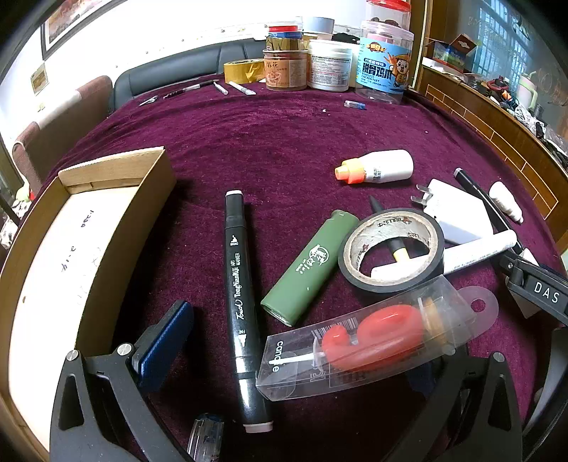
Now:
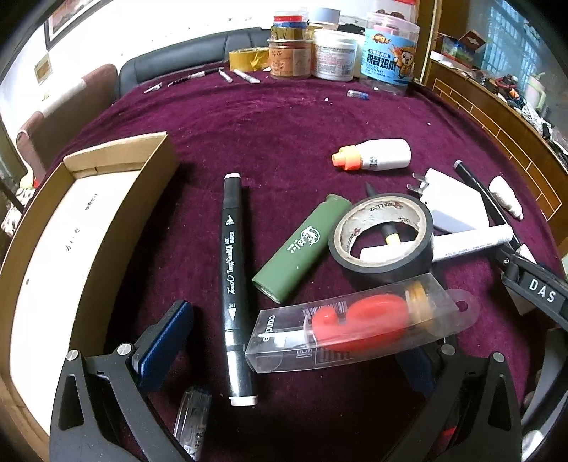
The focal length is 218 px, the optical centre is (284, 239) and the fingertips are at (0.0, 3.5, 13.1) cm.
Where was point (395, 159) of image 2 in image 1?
[398, 171]
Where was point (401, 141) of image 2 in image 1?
[403, 153]
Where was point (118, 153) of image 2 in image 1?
[114, 168]
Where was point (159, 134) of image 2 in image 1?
[156, 149]
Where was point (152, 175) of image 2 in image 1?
[151, 191]
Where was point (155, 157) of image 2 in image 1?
[153, 172]
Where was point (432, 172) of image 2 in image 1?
[436, 182]
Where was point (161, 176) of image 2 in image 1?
[160, 192]
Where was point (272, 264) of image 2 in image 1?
[281, 286]
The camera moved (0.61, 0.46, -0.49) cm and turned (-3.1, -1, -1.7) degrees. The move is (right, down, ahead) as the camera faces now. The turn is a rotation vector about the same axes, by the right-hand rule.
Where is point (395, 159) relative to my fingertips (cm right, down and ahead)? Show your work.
Same point in image 1: (398, 171)
Lens distortion: noticeable, but triangulation still works here
Without the rotation = (398, 171) rotated by (3.1, 1, 1.7) degrees = (407, 161)
Parallax in x = 407 - 395 = 12 px
Pixels from centre = 407 - 284 = 123 px
Depth = (focal length * move right - pixels from centre * move ahead) / parallax = (218 * 0.61 - 123 * (-0.49)) / 12 = (132.98 - (-60.27)) / 12 = 193.25 / 12 = 16.1 cm
Right of the camera ~ 9.5 cm
Down from the camera ~ -6.8 cm
From the fingertips = (right, down, depth) - fingertips = (9.5, -6.8, 16.1) - (0.0, 3.5, 13.1) = (9.5, -10.3, 3.0) cm
Between the fingers? no
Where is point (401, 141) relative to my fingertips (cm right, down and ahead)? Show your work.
Same point in image 1: (403, 153)
Lens distortion: noticeable, but triangulation still works here
Without the rotation = (403, 153) rotated by (3.1, 1, 1.7) degrees = (414, 142)
Parallax in x = 414 - 401 = 13 px
Pixels from centre = 414 - 284 = 130 px
Depth = (focal length * move right - pixels from centre * move ahead) / parallax = (218 * 0.61 - 130 * (-0.49)) / 13 = (132.98 - (-63.7)) / 13 = 196.68 / 13 = 15.1 cm
Right of the camera ~ 9.7 cm
Down from the camera ~ -8.1 cm
From the fingertips = (right, down, depth) - fingertips = (9.7, -8.1, 15.1) - (0.0, 3.5, 13.1) = (9.7, -11.6, 2.0) cm
Between the fingers? no
